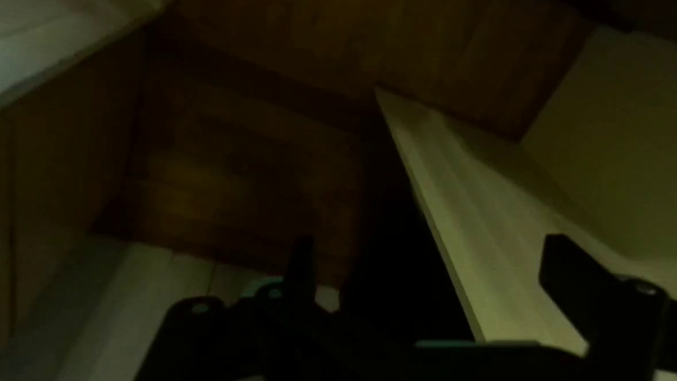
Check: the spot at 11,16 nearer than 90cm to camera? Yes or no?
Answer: yes
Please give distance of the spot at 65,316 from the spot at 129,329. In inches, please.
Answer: ~6.5in
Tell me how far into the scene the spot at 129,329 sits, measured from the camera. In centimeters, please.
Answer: ~123.2cm
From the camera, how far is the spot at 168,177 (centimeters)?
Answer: ~123.4cm
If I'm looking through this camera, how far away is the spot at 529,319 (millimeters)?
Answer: ~567mm
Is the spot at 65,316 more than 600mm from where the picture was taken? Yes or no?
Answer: yes
